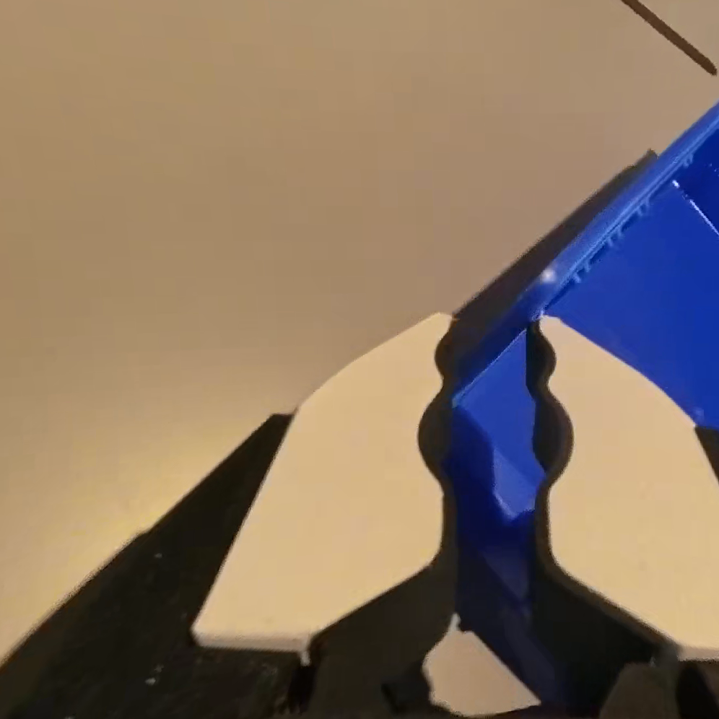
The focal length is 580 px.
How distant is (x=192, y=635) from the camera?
0.07m

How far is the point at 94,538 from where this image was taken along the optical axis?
6.51 inches

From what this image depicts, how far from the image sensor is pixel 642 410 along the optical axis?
86mm

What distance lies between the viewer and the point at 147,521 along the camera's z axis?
170 millimetres

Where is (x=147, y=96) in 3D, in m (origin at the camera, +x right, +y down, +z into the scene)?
(-0.067, -0.090, 0.223)

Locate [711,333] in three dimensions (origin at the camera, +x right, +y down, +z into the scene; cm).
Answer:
(19.2, -1.4, 27.9)

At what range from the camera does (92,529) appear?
0.546 ft

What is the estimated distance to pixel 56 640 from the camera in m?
0.15

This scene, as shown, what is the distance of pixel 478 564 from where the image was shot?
0.19m

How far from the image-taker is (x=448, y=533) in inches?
2.93

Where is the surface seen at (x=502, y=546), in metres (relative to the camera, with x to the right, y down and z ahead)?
(0.041, 0.051, 0.153)

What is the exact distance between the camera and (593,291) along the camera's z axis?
0.26 m
